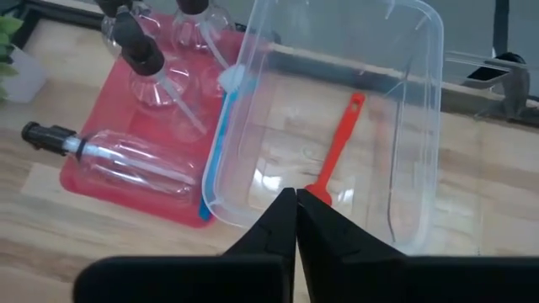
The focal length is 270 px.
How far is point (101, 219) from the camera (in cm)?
36.0
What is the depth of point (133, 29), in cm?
29.0
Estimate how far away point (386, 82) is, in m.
0.396
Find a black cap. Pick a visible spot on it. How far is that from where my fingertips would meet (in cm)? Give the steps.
Where the fingertips would meet: pixel (296, 199), depth ≈ 10.9 cm
Black cap: pixel (45, 138), depth ≈ 31.4 cm
Forward = object depth - fingertip depth = 31.4 - 10.9 = 20.5 cm
Right of the fingertips ≈ -27.0 cm
Down from the fingertips ≈ -3.5 cm
Straight-line distance = sqrt(forward^2 + right^2 + down^2) = sqrt(20.5^2 + (-27.0)^2 + (-3.5)^2) = 34.1 cm
